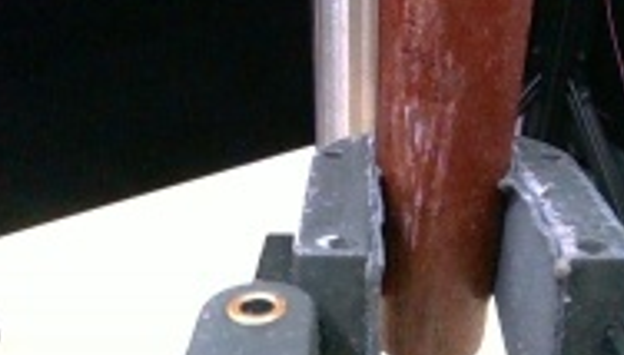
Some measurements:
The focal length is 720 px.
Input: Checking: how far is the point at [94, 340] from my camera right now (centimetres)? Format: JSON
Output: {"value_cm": 49.1}
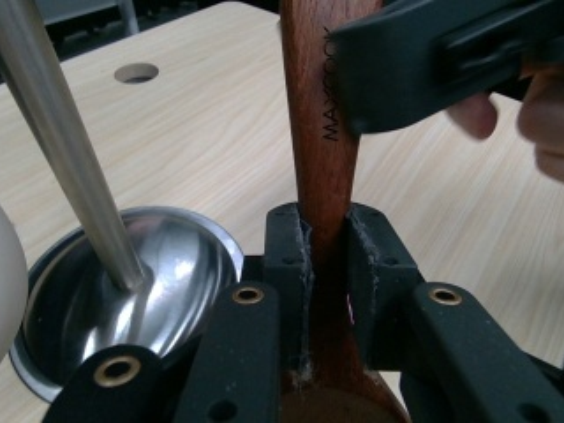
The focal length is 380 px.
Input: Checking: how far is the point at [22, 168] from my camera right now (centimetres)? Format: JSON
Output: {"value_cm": 33.0}
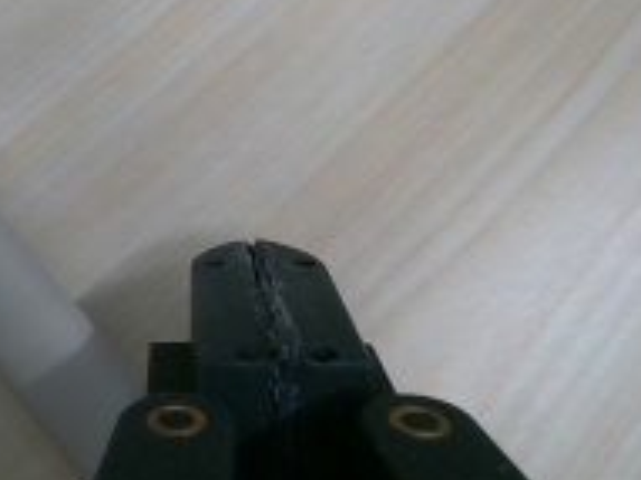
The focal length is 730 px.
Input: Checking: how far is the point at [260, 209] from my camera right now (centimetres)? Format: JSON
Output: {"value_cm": 12.4}
